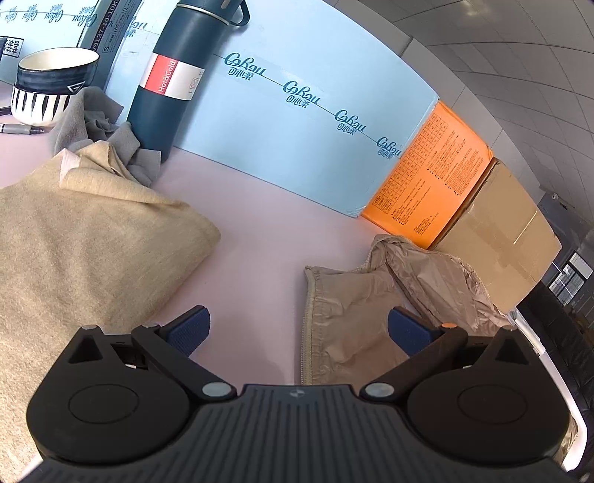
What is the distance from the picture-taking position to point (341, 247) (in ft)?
1.211

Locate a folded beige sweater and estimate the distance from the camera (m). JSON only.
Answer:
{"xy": [74, 237], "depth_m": 0.133}

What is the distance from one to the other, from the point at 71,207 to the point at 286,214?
0.839 feet

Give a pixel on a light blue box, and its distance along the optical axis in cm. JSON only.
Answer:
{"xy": [304, 123], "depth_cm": 36.9}

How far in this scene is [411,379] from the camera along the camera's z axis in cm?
6.4

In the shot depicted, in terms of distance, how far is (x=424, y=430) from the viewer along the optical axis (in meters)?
0.044

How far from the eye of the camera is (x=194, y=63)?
0.749ft

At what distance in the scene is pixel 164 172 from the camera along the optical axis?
0.908 feet

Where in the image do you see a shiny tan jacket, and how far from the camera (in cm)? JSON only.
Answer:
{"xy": [375, 304], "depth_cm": 26.8}

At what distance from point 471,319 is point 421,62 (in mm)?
4305

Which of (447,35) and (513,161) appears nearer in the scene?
(447,35)

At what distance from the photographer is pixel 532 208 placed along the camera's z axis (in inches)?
19.50

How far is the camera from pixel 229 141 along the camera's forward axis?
1.184 ft

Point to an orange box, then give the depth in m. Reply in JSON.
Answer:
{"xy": [434, 178], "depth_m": 0.503}

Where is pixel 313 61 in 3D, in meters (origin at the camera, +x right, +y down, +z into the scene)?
(0.022, -0.242, 0.316)

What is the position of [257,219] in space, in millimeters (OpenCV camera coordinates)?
(-44, -25, 305)

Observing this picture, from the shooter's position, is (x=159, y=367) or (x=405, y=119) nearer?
(x=159, y=367)

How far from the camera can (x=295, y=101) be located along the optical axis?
0.347 meters

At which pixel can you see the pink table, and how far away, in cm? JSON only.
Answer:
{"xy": [259, 237], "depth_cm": 27.7}

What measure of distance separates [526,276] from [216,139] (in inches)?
32.65

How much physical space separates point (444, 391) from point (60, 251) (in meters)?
0.191

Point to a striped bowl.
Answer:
[48, 88]
